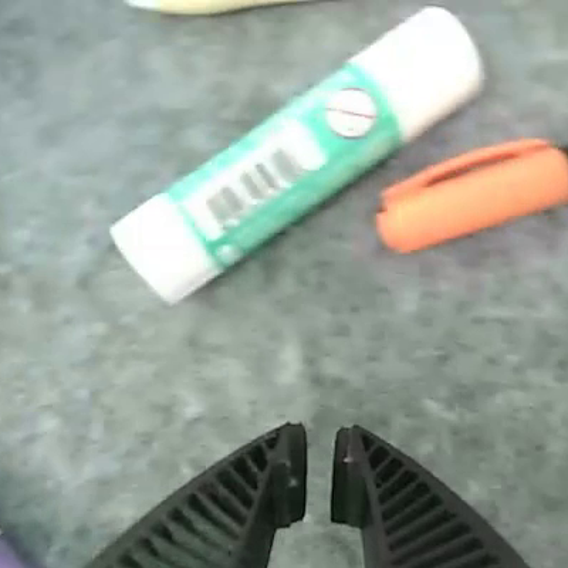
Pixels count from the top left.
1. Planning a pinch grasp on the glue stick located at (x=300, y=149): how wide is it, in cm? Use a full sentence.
The true width of the glue stick located at (x=300, y=149) is 1.9 cm.
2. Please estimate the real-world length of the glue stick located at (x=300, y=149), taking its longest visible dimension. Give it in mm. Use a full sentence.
Measured end to end, the glue stick located at (x=300, y=149) is approximately 82 mm.
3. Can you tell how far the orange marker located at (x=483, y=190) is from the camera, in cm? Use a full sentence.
The camera is separated from the orange marker located at (x=483, y=190) by 13.2 cm.
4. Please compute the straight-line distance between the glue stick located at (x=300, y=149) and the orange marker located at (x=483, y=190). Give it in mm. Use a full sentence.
As the crow flies, the glue stick located at (x=300, y=149) to the orange marker located at (x=483, y=190) is 38 mm.
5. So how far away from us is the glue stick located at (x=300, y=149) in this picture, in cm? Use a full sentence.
The glue stick located at (x=300, y=149) sits 12.6 cm from the camera.
